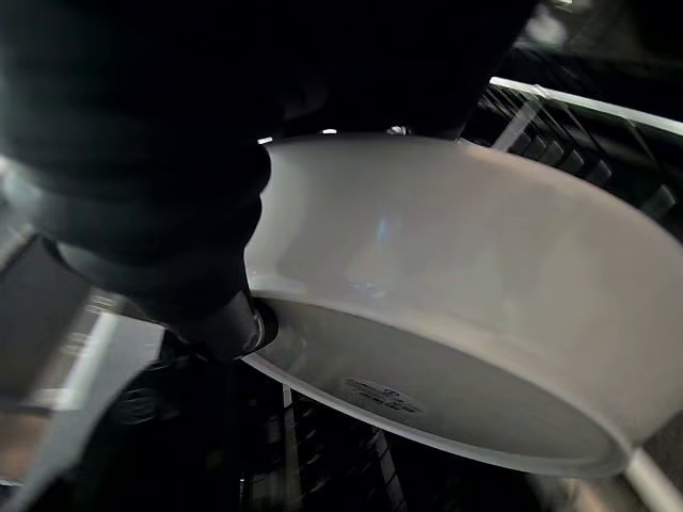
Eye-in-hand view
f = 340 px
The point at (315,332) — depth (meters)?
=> 0.146 m
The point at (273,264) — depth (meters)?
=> 0.092 m
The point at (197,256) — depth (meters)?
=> 0.062 m
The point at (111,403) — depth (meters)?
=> 0.129 m
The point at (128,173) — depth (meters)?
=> 0.046 m
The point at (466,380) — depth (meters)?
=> 0.126 m
